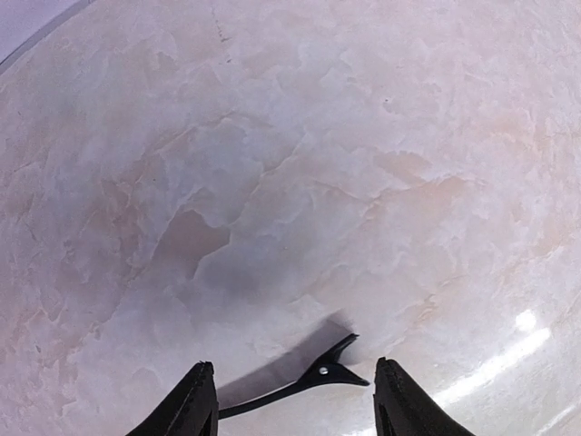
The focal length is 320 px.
**Question:** Quick one: depth of the point at 190,280 in centimeters?
**Answer:** Around 15.0 cm

**Question:** How far off is the point at 186,72 from whoever took this picture in centimeters?
**Answer:** Around 15.6 cm

**Question:** How far does the camera sit from the point at 499,356 in centimeters?
**Answer:** Around 14.1 cm

